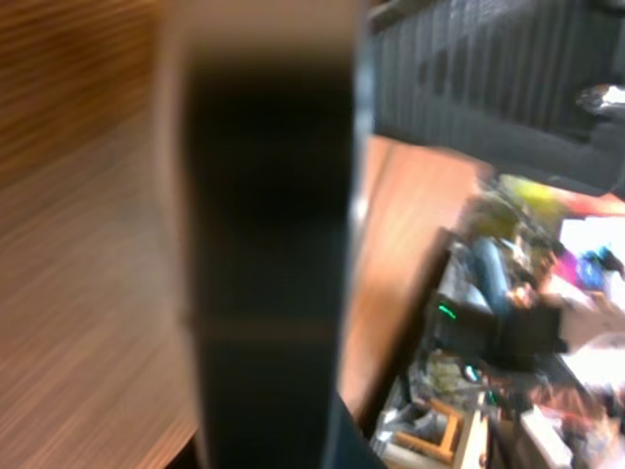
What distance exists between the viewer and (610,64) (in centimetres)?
9.3

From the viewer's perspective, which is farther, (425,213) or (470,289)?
(470,289)

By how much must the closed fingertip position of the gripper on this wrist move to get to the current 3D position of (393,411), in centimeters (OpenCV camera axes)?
(9.3, 15.3, 35.6)

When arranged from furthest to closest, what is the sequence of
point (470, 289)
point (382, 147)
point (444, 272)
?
point (444, 272), point (470, 289), point (382, 147)

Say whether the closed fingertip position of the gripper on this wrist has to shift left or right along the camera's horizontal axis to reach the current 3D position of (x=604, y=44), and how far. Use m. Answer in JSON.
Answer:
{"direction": "right", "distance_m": 0.068}

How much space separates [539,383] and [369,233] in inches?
9.91

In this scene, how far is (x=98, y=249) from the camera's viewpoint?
0.443ft

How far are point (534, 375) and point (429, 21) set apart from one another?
1.442ft

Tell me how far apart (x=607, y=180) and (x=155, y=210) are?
136mm

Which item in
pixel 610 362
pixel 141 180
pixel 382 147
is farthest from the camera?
pixel 610 362

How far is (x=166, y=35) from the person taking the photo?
0.473 feet

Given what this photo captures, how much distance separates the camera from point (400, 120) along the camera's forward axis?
8.6cm

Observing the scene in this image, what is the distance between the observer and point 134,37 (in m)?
0.134

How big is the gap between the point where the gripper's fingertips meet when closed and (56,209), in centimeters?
8.5

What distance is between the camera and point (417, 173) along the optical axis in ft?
1.365

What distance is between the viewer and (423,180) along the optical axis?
0.437 metres

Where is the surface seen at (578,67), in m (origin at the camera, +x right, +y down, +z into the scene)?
(0.056, -0.035, 0.093)

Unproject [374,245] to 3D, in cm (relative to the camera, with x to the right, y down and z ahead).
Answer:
(5.0, 0.9, 34.8)

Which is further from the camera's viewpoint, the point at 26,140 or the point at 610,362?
the point at 610,362

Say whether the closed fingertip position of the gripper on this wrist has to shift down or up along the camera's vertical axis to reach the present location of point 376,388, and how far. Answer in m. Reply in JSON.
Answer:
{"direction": "down", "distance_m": 0.118}

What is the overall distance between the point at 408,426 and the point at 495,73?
452 mm

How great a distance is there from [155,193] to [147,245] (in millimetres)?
19

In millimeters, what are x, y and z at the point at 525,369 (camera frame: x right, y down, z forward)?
(211, 134, 432)

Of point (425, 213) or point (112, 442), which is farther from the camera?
point (425, 213)

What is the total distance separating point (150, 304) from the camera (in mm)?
158

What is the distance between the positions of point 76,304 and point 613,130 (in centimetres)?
15.3

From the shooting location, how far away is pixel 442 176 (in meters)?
0.496
